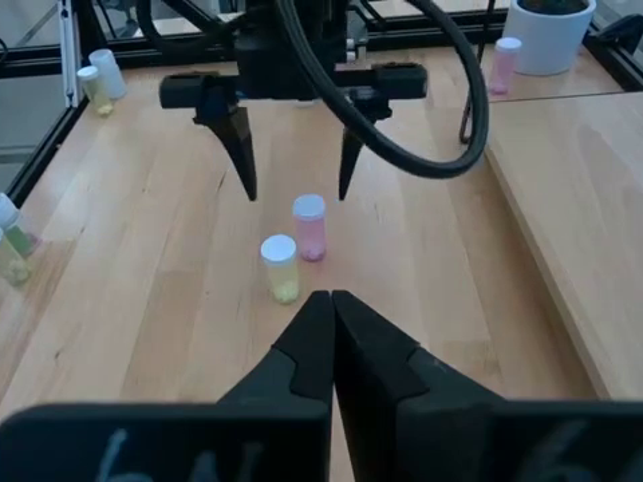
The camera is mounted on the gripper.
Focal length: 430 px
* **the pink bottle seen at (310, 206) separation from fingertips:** 25.3cm
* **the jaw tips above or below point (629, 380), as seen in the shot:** above
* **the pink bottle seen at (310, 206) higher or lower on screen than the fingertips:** higher
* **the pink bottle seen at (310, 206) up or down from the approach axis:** down
